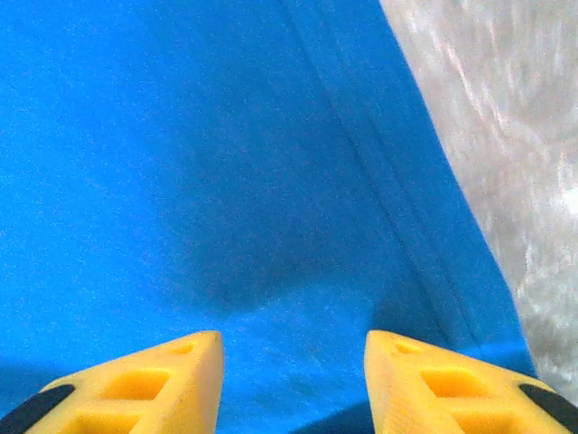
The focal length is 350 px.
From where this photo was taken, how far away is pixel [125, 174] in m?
Roughly 0.096 m.

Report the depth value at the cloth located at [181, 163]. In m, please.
About 0.093 m from the camera.

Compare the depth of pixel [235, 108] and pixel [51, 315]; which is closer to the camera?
Pixel [235, 108] is the nearer one.

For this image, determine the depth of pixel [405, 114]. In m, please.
That's 0.083 m.

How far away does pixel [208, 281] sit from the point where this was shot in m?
Close to 0.101 m.

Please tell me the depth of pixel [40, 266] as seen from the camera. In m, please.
Its depth is about 0.106 m.

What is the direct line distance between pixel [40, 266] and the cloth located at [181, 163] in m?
Estimated: 0.057 m.

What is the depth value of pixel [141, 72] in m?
Pixel [141, 72] sits about 0.087 m away.

